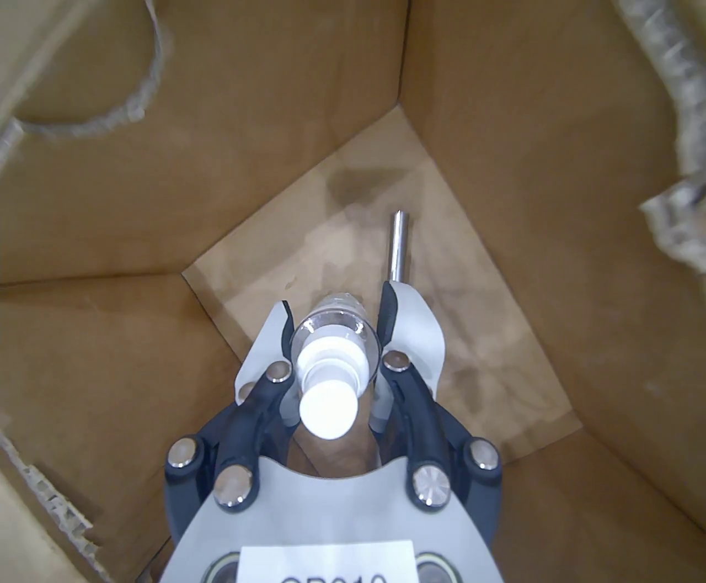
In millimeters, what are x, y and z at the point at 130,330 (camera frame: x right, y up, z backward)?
(-135, -24, -167)

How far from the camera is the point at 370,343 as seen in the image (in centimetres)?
10.3

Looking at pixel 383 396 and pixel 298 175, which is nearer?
pixel 383 396

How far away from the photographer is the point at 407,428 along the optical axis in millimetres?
72

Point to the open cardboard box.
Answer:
(524, 138)

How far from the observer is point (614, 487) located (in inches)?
5.82

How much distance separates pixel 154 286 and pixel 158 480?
5.16 inches

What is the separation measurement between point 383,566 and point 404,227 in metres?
0.184

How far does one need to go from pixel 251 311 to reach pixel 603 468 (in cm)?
28.1

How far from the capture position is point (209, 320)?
0.765 ft

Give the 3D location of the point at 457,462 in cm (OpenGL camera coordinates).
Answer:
(3.0, -4.4, -6.9)

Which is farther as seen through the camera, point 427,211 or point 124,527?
point 427,211

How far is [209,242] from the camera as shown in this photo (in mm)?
218

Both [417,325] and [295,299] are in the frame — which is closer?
[417,325]

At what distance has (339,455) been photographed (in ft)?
0.782

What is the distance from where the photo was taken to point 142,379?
15.7cm

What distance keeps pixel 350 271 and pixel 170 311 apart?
141 millimetres

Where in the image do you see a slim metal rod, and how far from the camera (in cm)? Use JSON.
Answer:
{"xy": [399, 245], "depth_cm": 19.9}

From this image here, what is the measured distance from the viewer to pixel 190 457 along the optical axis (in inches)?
2.61

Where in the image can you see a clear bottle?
(330, 353)
